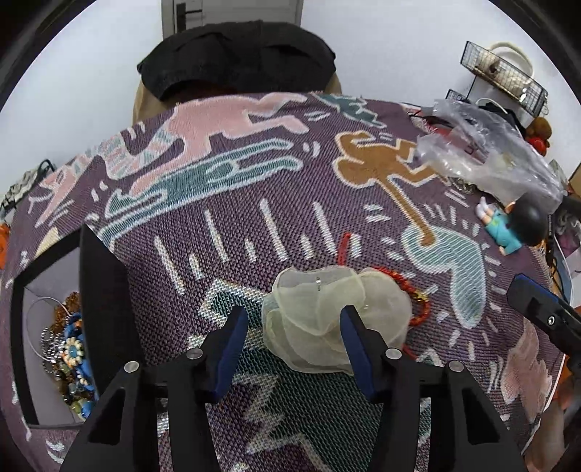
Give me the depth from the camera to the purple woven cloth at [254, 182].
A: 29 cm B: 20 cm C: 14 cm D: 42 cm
B: 20 cm
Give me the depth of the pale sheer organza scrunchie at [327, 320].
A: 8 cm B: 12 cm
B: 12 cm
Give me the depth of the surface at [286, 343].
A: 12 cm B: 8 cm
A: 12 cm
